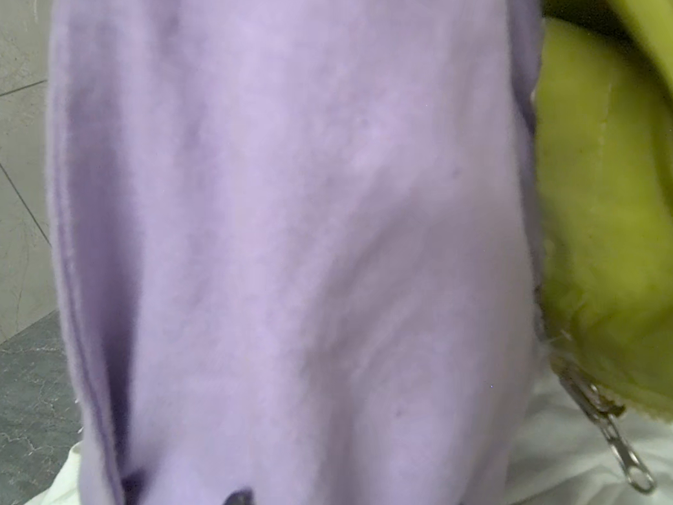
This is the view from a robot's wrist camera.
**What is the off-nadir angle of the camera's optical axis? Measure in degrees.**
59

